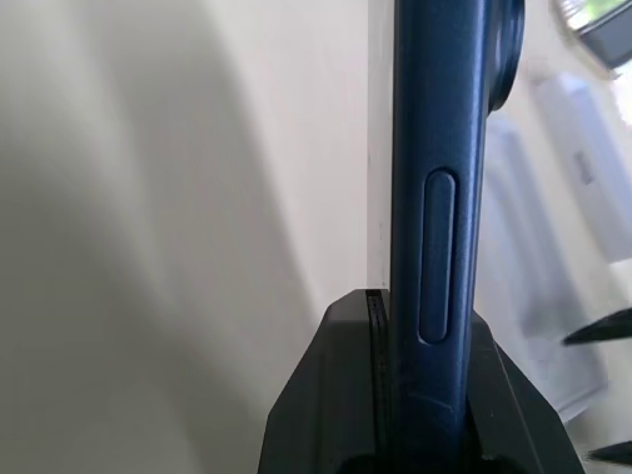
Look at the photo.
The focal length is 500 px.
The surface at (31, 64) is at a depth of 12.6 cm.
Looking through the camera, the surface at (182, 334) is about 12.5 cm away.
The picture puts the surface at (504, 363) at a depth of 7.1 cm.
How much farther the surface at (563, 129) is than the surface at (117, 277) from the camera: 29.6 cm.
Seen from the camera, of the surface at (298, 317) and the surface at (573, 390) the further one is the surface at (573, 390).
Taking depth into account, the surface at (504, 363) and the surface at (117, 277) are 9.1 cm apart.
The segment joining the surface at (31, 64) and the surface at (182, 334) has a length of 7.6 cm.
